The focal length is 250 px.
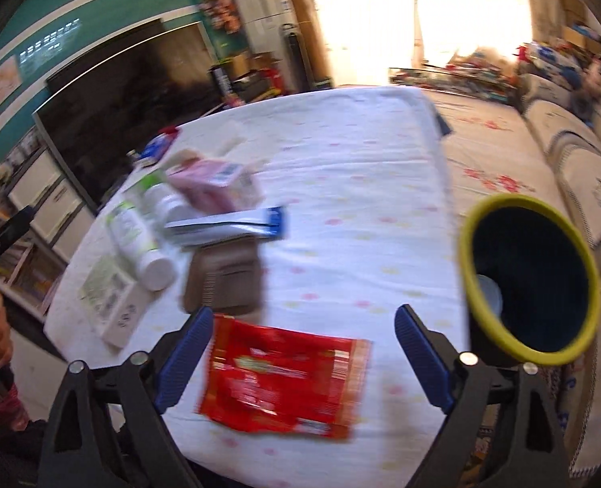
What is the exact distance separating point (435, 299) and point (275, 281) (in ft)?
0.413

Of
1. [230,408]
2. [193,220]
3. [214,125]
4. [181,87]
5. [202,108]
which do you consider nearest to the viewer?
[230,408]

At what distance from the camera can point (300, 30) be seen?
1750mm

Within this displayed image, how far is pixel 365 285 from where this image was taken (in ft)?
0.586

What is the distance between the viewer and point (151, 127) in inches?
55.09

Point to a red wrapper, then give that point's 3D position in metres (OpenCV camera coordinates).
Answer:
[284,381], at (-0.010, 0.083, 0.134)

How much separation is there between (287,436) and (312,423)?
2.5 cm

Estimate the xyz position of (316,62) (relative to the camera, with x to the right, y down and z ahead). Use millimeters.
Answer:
(160, -1931, 2099)

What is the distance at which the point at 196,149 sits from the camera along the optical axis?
1.410 feet

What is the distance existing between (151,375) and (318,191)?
22.8cm

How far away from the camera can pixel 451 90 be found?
5.225 ft

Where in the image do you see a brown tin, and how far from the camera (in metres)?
(225, 278), 0.203 metres

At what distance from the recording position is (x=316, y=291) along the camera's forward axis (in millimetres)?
185

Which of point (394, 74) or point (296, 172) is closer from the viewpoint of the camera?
point (296, 172)

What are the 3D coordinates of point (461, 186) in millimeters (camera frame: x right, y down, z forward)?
(694, -246, 881)

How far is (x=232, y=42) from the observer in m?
1.785

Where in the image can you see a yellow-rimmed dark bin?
(530,276)

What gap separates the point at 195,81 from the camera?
1556 mm

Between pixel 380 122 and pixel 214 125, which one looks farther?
pixel 214 125

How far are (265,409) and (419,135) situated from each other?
1.138 ft
